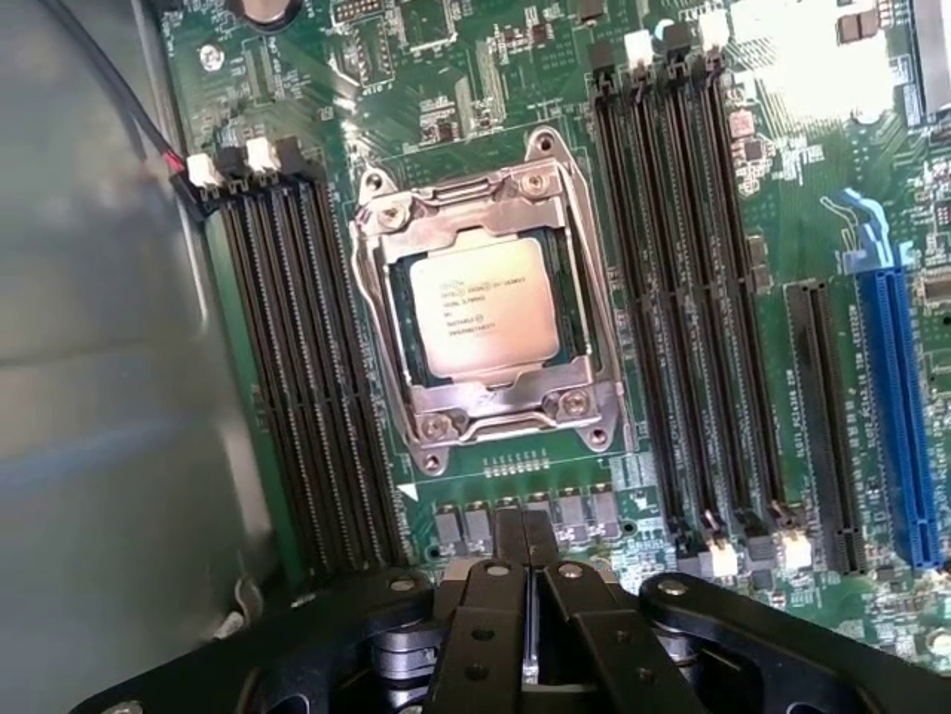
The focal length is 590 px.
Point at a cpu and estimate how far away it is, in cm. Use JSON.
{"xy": [480, 305], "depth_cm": 18.2}
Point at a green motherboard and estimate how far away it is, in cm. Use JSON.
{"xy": [492, 89], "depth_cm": 18.2}
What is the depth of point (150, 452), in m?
0.163
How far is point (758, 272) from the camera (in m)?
0.177
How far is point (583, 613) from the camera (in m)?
0.090
